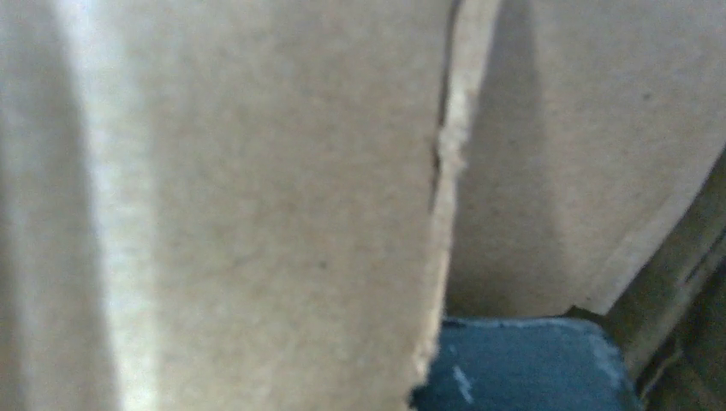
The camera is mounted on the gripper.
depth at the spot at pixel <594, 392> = 3cm
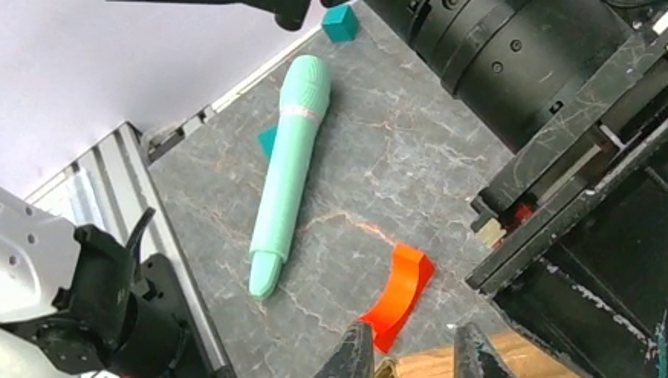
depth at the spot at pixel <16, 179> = 78cm
